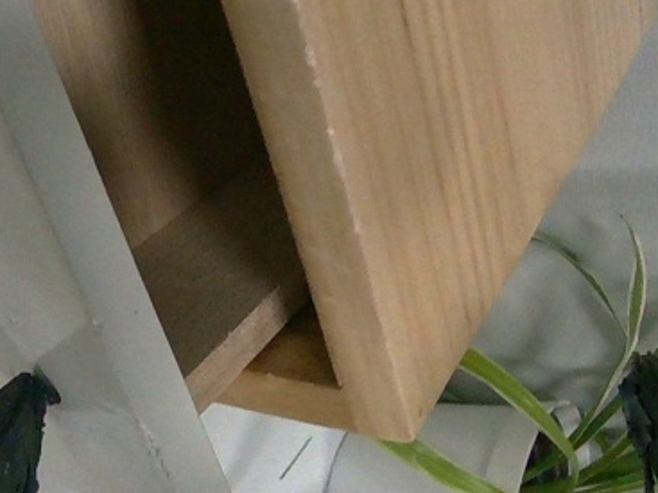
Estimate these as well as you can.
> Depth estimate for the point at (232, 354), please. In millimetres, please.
127 mm
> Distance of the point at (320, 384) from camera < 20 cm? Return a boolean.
true
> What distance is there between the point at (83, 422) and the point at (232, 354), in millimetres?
32 mm
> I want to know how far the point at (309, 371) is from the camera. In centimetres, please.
12.8 cm
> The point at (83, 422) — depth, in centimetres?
10.2 cm
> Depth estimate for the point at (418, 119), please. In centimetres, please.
11.8 cm
